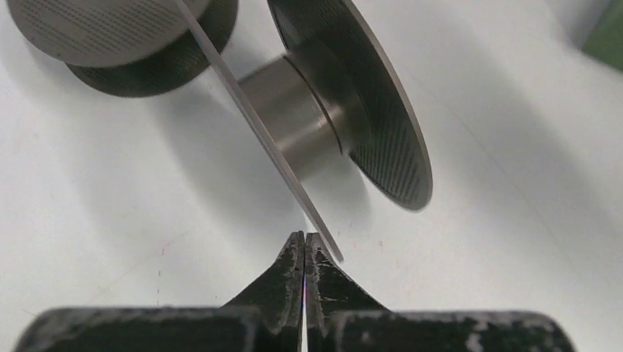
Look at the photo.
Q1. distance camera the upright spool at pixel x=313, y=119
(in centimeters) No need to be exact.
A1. 23 cm.

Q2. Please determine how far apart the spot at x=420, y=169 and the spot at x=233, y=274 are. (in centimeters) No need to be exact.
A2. Best guess: 22 cm.

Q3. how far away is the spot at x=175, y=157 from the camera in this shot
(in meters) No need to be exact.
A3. It's roughly 0.38 m from the lens.

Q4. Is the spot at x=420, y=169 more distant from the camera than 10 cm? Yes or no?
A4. yes

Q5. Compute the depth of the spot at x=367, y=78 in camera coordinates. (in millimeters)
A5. Roughly 197 mm from the viewpoint.

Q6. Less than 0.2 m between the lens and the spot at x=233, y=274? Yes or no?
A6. no

